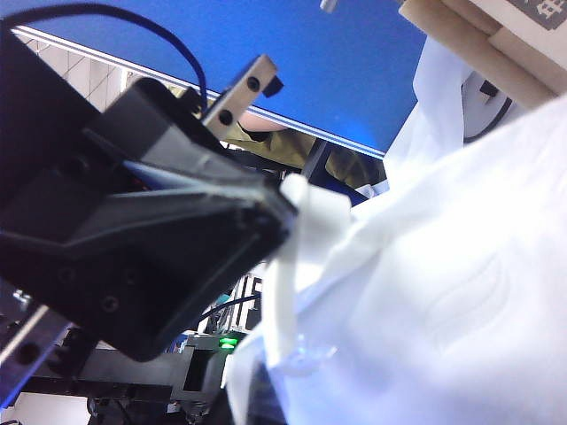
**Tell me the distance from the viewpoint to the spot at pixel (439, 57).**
about 31.4 cm

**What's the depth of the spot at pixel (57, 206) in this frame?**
about 9.7 cm

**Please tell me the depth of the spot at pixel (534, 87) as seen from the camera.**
about 18.2 cm

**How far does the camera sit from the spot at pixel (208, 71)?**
about 41.0 cm

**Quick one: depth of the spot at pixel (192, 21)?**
about 37.9 cm

